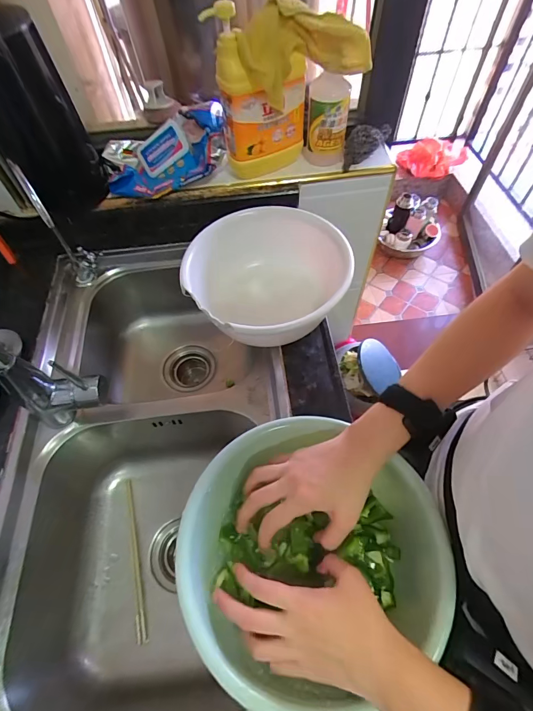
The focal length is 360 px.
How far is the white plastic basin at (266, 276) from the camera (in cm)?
58.8
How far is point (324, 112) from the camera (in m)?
0.651
